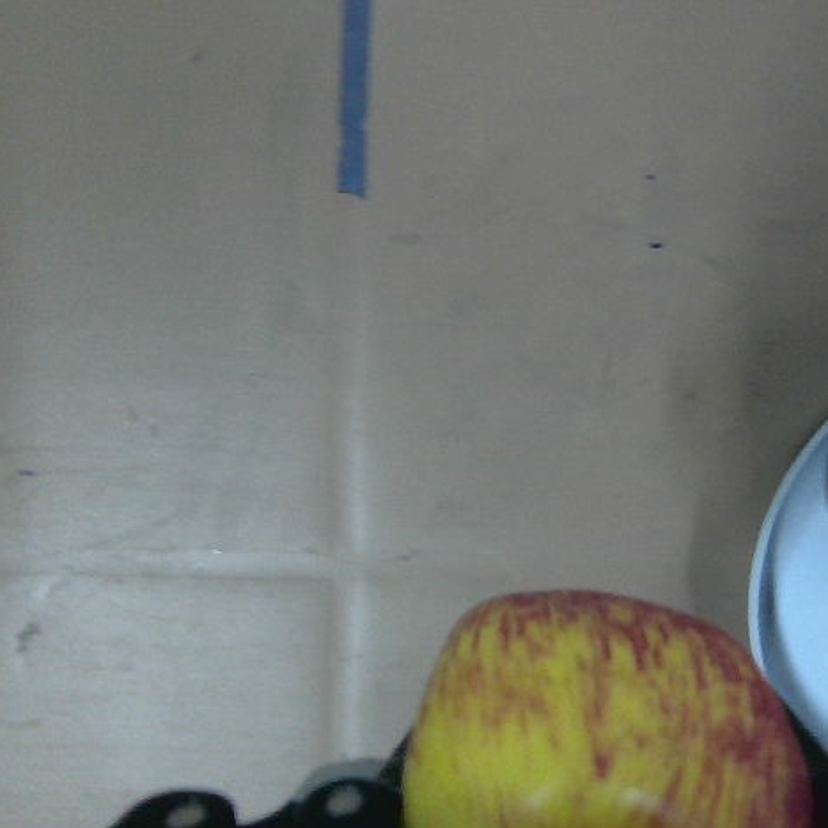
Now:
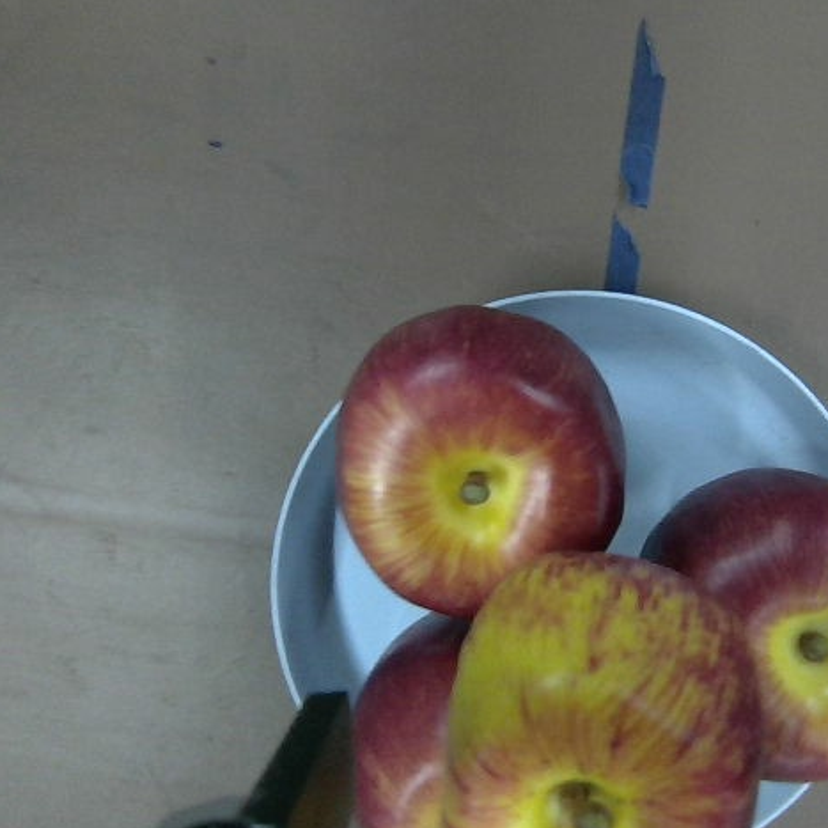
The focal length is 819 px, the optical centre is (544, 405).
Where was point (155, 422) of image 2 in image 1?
[614, 486]
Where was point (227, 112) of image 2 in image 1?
[665, 217]
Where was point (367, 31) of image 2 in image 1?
[781, 136]
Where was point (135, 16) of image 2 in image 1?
[582, 144]
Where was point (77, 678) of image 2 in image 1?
hidden
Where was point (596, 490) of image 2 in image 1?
out of view
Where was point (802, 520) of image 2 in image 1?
out of view
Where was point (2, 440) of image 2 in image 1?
[481, 517]
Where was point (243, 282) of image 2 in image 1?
[686, 358]
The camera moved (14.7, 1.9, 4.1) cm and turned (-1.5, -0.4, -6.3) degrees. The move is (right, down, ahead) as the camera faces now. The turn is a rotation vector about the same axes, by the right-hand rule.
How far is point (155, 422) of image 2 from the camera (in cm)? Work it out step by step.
In image 1: (614, 486)
Lens distortion: small
Without the rotation = (614, 486) rotated by (1.5, 0.4, 6.3) degrees = (611, 472)
Disparity in x = 611 - 155 = 456 px
Pixels from centre = 611 - 544 = 67 px
Depth = (focal length · move right - pixels from centre · move ahead) / disparity = (819 · 14.7 - 67 · 4.1) / 456 = (12039.3 - 274.7) / 456 = 11764.6 / 456 = 25.8 cm
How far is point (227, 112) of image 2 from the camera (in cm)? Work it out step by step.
In image 1: (665, 217)
Lens distortion: small
Without the rotation = (665, 217) rotated by (1.5, 0.4, 6.3) degrees = (693, 209)
Disparity in x = 693 - 227 = 466 px
Pixels from centre = 693 - 544 = 149 px
Depth = (focal length · move right - pixels from centre · move ahead) / disparity = (819 · 14.7 - 149 · 4.1) / 466 = (12039.3 - 610.9) / 466 = 11428.4 / 466 = 24.5 cm
